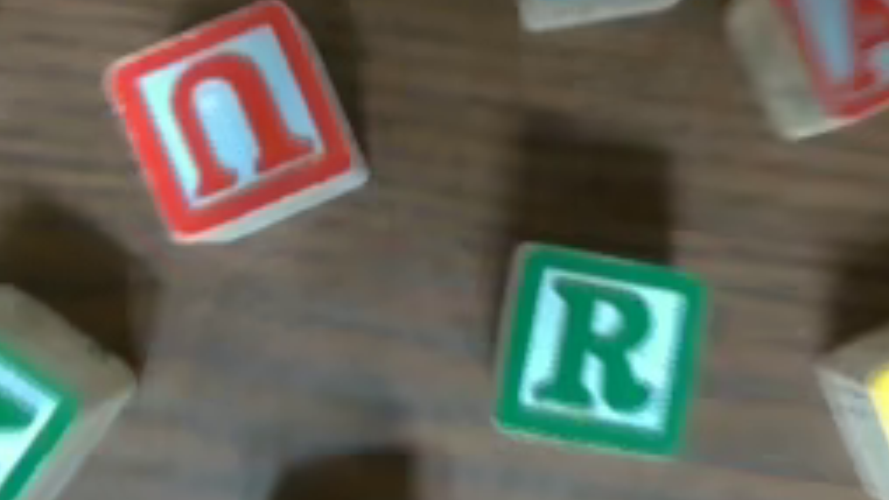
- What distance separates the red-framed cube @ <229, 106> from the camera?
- Around 17.6 cm.
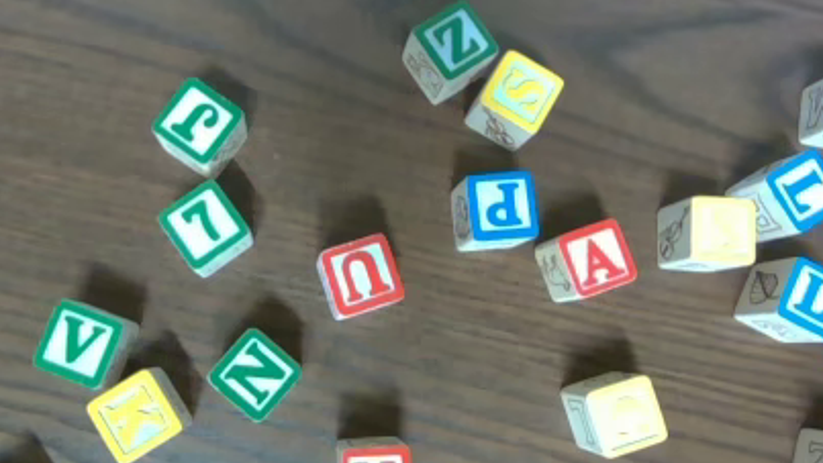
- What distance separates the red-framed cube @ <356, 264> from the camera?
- Around 28.6 cm.
